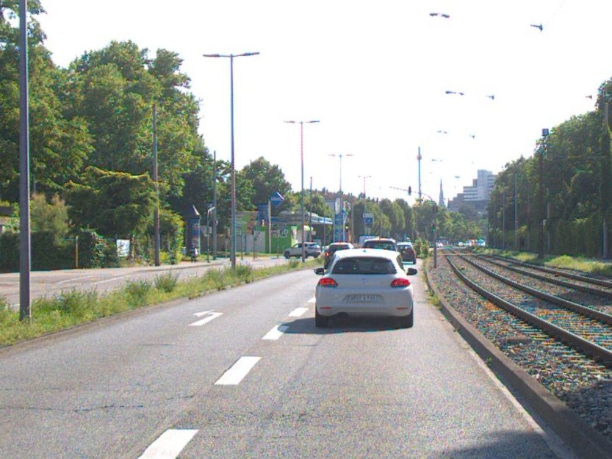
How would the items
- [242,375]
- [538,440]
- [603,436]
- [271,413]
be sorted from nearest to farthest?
[603,436] → [538,440] → [271,413] → [242,375]

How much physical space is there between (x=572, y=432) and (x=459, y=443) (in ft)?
2.93

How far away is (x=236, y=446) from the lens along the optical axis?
9.19 meters

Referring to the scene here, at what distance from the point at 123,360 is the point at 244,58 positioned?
108ft

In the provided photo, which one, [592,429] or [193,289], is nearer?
[592,429]

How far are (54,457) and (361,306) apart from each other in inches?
469

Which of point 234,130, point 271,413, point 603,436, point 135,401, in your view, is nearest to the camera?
point 603,436

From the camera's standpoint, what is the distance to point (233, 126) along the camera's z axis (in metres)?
48.0

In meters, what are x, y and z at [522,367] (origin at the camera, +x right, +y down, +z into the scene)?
(2.59, 1.57, 14.07)

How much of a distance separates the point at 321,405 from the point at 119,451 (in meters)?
2.98

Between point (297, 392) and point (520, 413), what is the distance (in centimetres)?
261

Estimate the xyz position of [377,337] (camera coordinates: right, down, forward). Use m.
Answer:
(1.21, 1.74, 20.02)

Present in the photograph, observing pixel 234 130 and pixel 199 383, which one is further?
pixel 234 130

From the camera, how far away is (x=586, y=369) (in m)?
13.6

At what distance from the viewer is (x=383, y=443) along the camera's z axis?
9178 mm

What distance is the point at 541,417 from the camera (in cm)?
1072

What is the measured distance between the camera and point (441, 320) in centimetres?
2466

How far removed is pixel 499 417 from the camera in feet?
35.0

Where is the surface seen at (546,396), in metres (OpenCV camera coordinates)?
(2.24, 1.48, 10.95)

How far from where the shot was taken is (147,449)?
353 inches

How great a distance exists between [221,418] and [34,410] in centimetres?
185

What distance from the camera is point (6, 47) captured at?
2221 inches

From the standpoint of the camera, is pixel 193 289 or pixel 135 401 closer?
pixel 135 401
